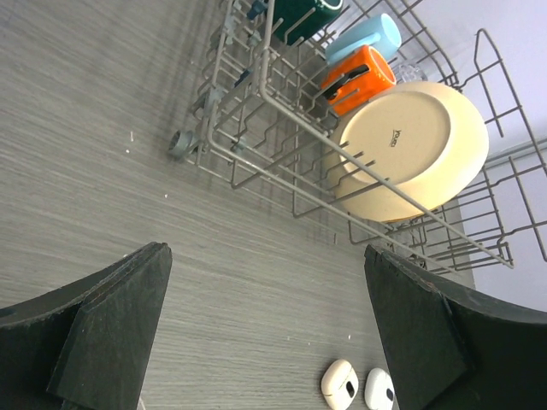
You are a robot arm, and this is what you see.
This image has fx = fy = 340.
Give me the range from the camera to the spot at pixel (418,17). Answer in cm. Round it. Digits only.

62

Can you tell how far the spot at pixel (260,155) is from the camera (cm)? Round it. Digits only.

45

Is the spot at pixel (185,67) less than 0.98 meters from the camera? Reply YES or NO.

YES

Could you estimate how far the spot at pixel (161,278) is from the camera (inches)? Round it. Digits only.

5

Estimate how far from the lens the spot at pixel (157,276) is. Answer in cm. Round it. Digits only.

13

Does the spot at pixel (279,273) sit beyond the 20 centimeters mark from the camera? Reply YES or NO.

YES

